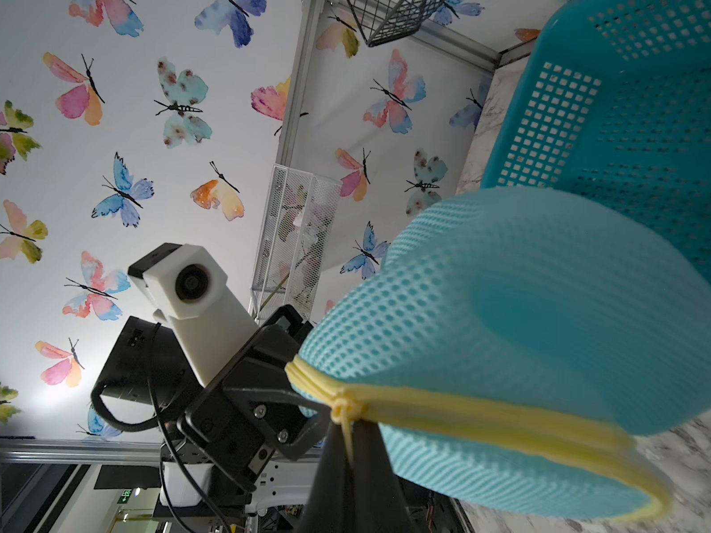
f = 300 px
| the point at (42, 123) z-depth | 55 cm. |
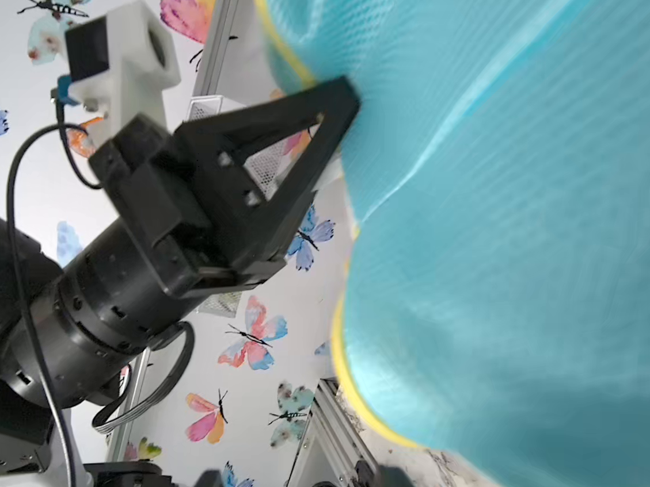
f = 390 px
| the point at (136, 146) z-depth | 14 cm. |
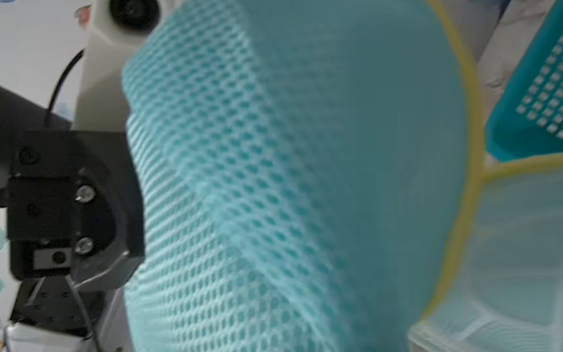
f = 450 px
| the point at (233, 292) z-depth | 10 cm. |
